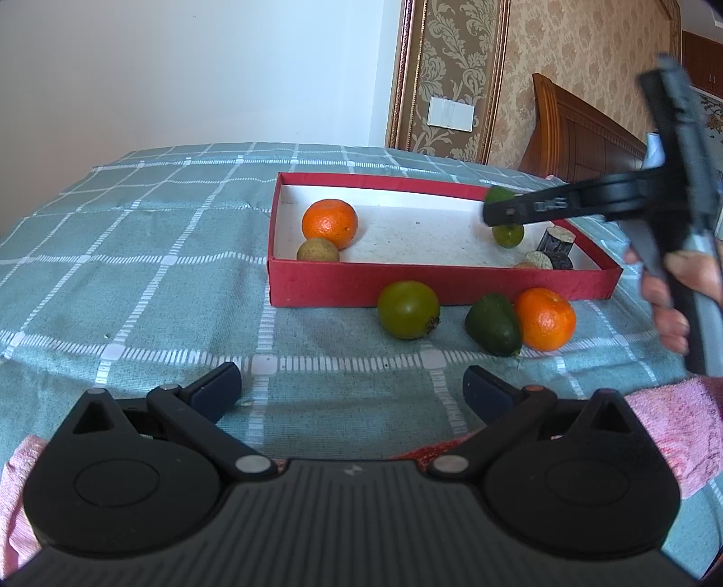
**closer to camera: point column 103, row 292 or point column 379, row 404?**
point column 379, row 404

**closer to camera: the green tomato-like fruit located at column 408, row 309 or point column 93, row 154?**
green tomato-like fruit located at column 408, row 309

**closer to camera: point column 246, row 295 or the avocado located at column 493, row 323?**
avocado located at column 493, row 323

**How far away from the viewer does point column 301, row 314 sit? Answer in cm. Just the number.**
20.2

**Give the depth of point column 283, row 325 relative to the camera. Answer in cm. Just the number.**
19.2

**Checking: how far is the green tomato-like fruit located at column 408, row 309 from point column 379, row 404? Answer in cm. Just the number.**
5.3

